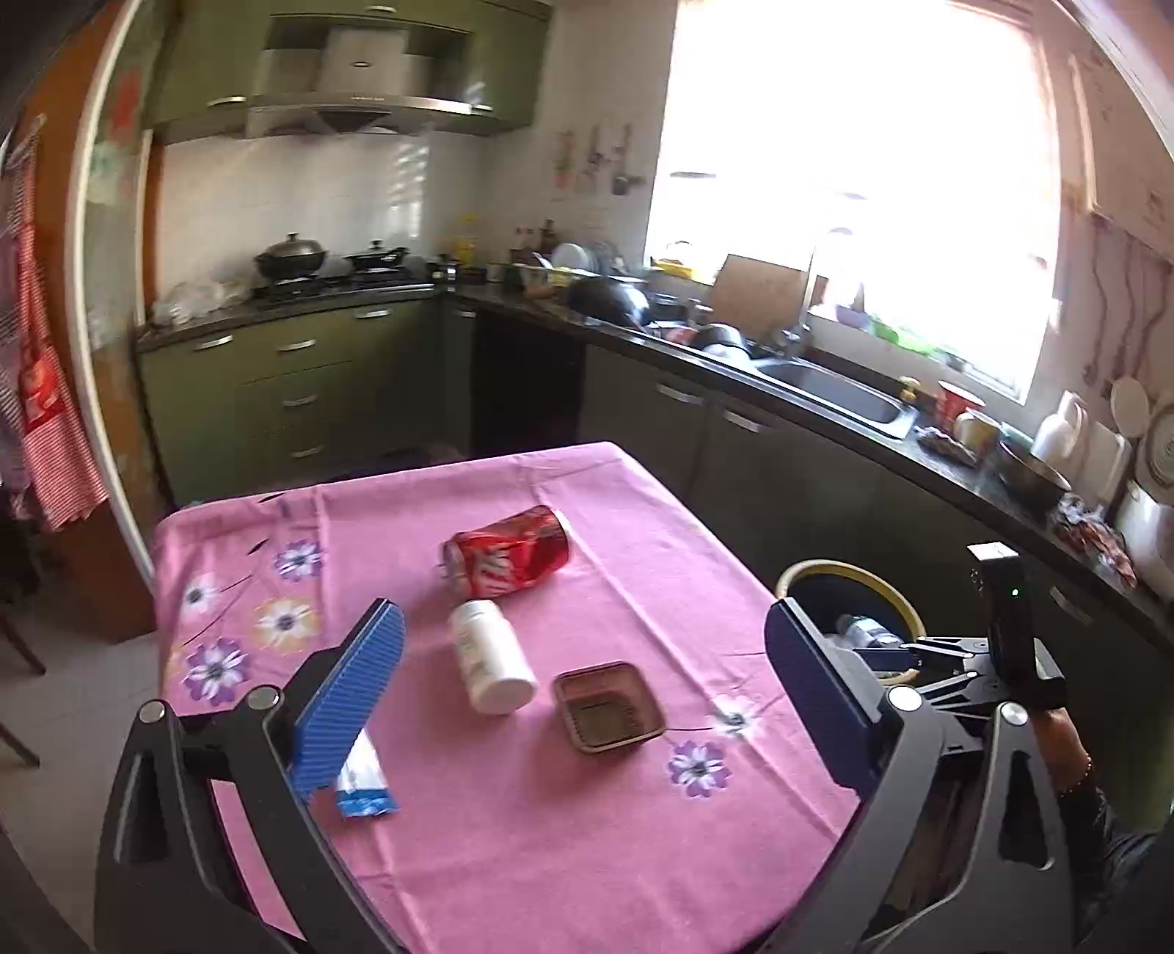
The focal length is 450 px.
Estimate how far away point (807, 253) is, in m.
1.19
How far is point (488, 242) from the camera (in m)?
2.03
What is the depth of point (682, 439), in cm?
100.4
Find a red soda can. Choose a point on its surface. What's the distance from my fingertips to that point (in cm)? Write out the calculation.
Where the fingertips would meet: pixel (582, 598), depth ≈ 13.1 cm
Red soda can: pixel (503, 558), depth ≈ 36.5 cm
Forward = object depth - fingertip depth = 36.5 - 13.1 = 23.4 cm
Right of the fingertips ≈ -6.5 cm
Down from the fingertips ≈ 2.9 cm
Total distance = √(forward² + right² + down²) = √(23.4² + (-6.5)² + 2.9²) = 24.5 cm
